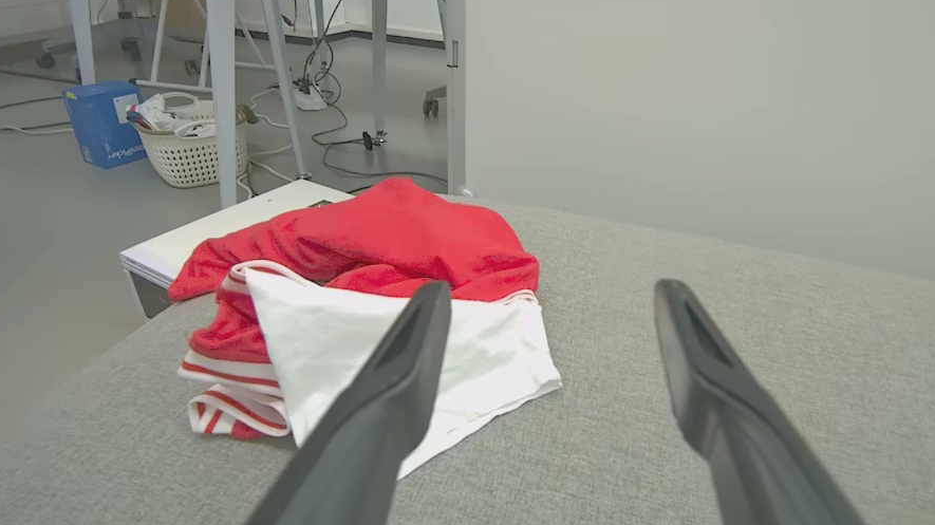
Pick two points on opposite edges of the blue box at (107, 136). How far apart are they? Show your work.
Physical span ≈ 22.2 cm
Edge pixels: (99, 84), (112, 167)
Span in pixels = √((112 − 99)² + (167 − 84)²) = 84 px
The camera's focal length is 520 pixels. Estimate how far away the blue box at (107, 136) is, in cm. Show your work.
Distance from the camera = focal length × physical span / span in pixels = 520 × 22.2 / 84 = 137.4 cm
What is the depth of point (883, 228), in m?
0.615
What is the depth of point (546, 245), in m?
0.415
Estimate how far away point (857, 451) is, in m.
0.252
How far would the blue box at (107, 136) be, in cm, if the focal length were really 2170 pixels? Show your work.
Distance from the camera = focal length × physical span / span in pixels = 2170 × 22.2 / 84 = 573.5 cm
